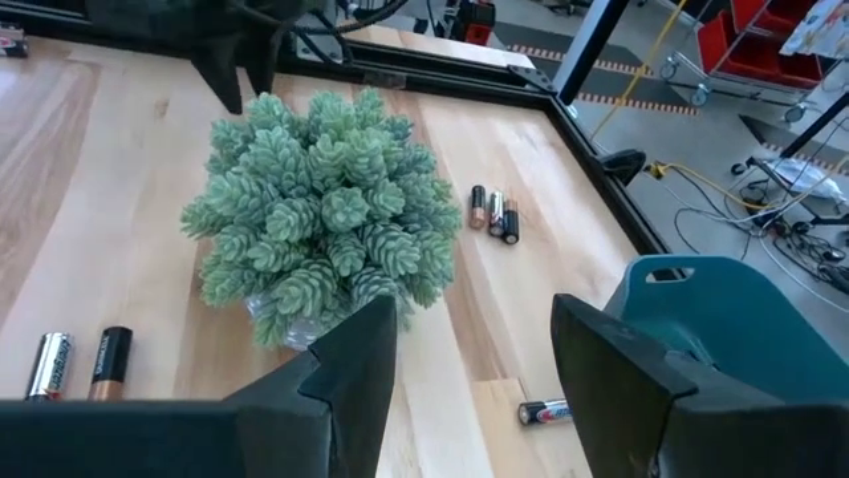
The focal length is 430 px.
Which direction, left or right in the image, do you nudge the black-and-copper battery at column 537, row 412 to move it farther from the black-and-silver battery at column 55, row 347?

right

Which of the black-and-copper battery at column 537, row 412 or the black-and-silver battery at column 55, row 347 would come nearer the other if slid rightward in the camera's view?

the black-and-silver battery

